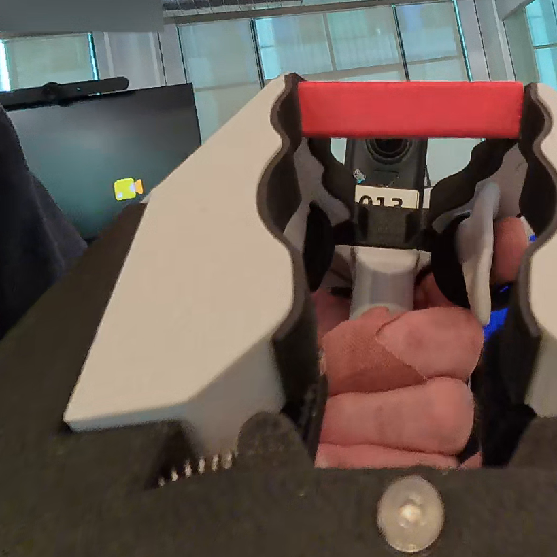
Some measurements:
The point at 31,515 has a depth from the camera of 0.067 meters.
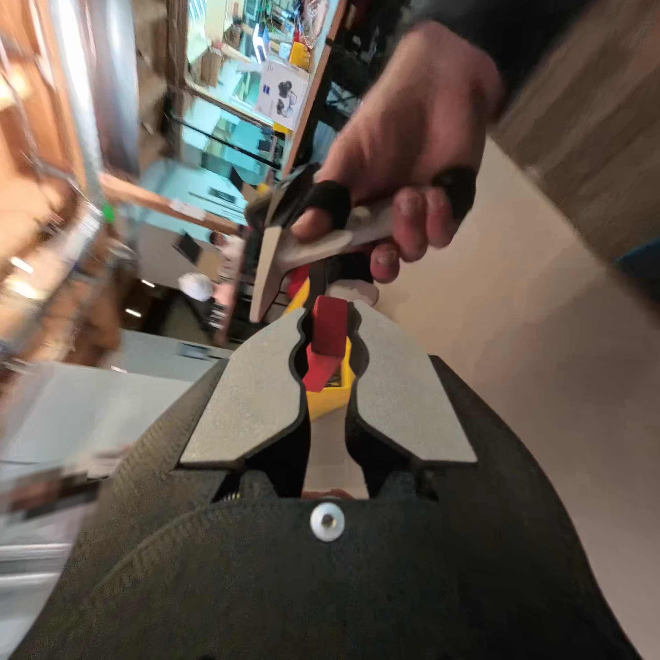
The point at 179,437 has a depth from the camera of 0.068 meters.
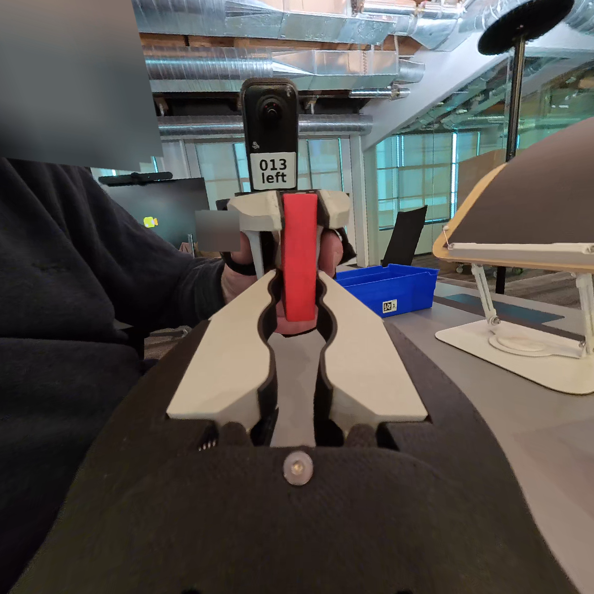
The point at 122,256 has a depth from the camera of 0.341 meters.
